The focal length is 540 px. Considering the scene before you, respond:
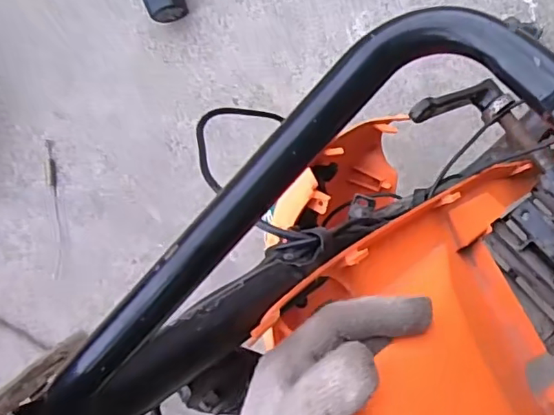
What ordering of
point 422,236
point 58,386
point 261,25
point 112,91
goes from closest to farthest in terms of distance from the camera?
point 58,386 → point 422,236 → point 261,25 → point 112,91

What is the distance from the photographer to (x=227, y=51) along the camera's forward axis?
806 mm

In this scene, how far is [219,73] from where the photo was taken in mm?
813

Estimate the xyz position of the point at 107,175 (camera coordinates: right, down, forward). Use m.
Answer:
(-0.237, -0.047, 0.885)

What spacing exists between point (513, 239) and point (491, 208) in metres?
0.036

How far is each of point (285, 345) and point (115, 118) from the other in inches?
25.35

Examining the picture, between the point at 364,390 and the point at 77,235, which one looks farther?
the point at 77,235

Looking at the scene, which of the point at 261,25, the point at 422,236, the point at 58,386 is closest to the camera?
the point at 58,386

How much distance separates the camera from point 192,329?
307 millimetres

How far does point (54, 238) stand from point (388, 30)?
81.9cm

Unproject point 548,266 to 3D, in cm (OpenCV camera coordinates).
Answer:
(24.0, 5.3, 43.7)

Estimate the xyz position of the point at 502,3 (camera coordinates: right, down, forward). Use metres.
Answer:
(0.299, -0.271, 0.669)

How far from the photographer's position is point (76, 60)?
885 mm

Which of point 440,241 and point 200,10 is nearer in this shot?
point 440,241

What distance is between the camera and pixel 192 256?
0.755 feet

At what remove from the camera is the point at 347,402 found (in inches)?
10.21

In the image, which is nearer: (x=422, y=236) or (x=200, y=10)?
(x=422, y=236)

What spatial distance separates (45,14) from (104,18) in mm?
96

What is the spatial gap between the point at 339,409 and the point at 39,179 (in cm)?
77.8

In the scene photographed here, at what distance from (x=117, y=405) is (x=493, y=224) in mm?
331

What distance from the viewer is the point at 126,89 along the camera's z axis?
2.832 ft

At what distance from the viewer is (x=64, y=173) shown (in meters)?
0.913

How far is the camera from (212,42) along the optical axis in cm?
81.3
